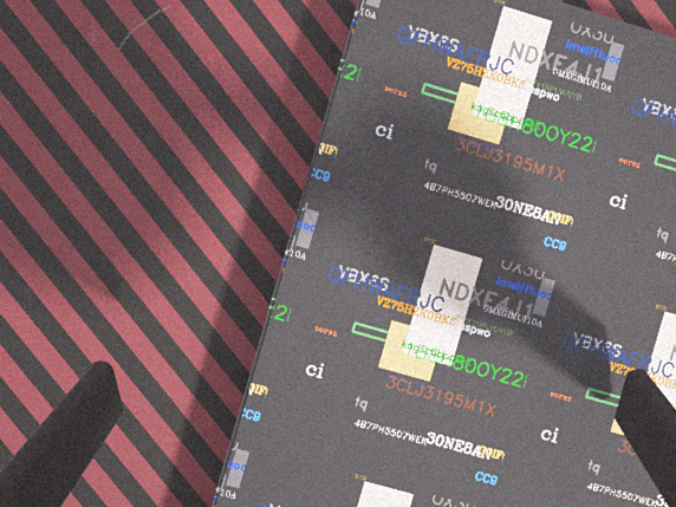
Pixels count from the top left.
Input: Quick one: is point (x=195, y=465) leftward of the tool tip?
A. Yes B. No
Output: A.
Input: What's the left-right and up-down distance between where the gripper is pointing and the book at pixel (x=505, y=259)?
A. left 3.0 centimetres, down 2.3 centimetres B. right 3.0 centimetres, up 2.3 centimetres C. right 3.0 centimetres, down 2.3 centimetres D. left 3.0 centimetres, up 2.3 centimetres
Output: B.
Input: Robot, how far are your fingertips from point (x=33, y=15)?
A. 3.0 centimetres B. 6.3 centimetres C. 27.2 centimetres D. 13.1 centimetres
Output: D.
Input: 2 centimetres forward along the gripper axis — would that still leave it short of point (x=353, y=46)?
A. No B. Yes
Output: B.
